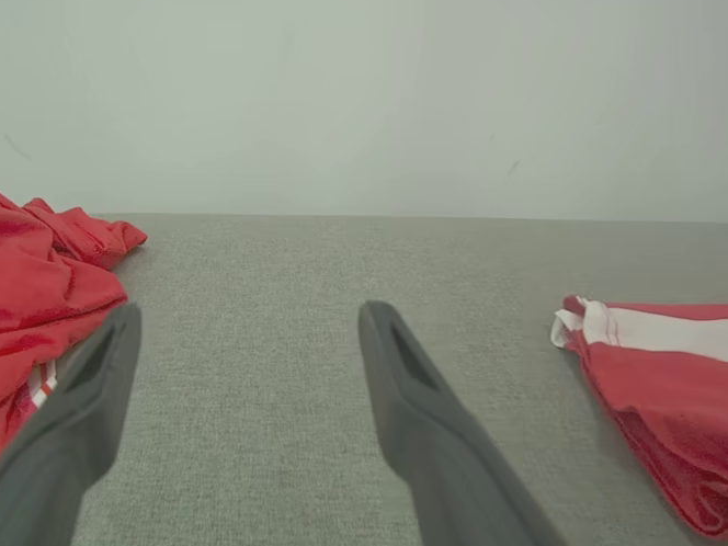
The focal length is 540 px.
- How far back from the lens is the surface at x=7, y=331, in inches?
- 9.1 in
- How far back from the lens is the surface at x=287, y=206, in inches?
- 24.6 in
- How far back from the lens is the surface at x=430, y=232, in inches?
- 17.5 in
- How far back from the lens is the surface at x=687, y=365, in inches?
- 11.4 in
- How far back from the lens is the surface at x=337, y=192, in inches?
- 24.8 in
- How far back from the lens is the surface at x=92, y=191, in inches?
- 22.6 in
